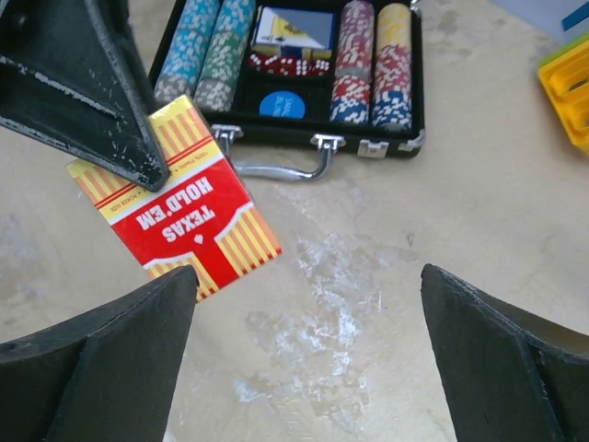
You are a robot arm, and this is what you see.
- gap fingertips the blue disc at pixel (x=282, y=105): 0.335 meters
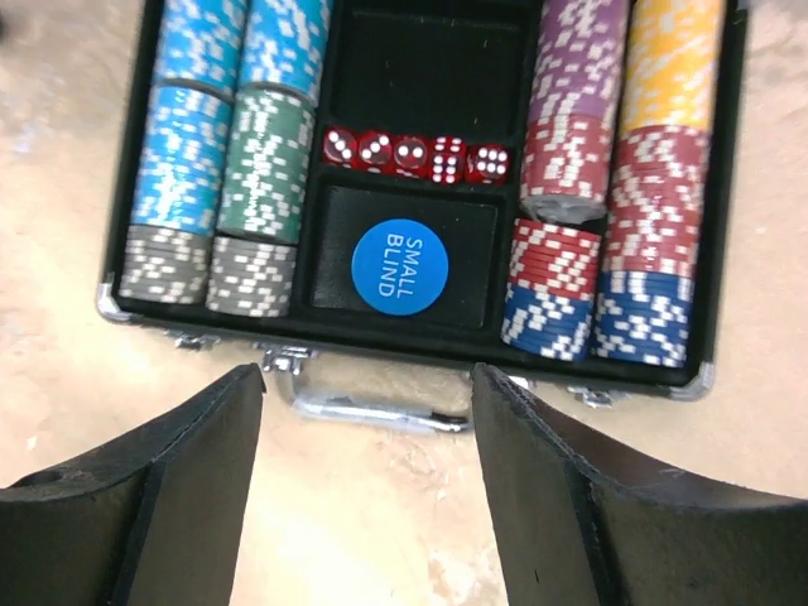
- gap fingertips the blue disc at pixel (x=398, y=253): 0.147 meters
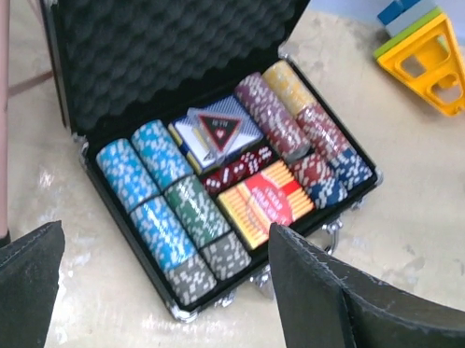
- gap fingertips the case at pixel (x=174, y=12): 0.251 meters
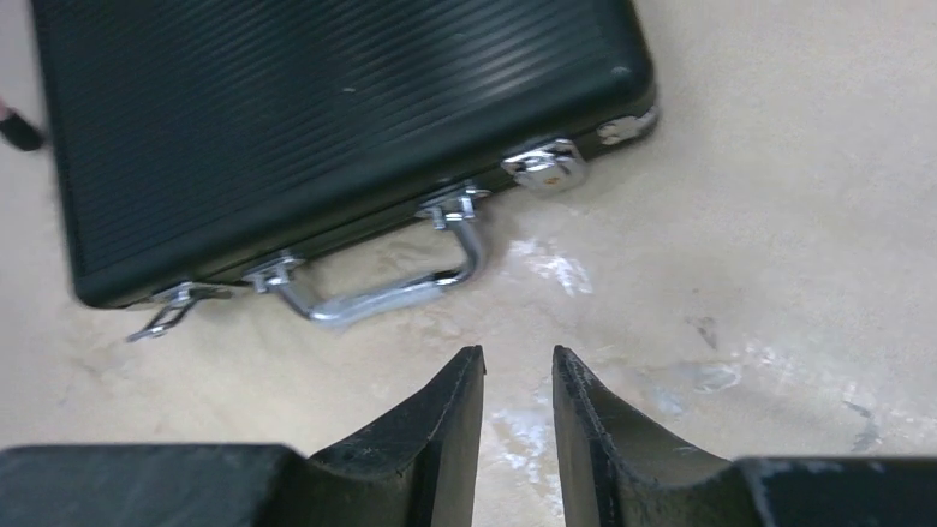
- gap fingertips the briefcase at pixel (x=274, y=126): 0.162 meters
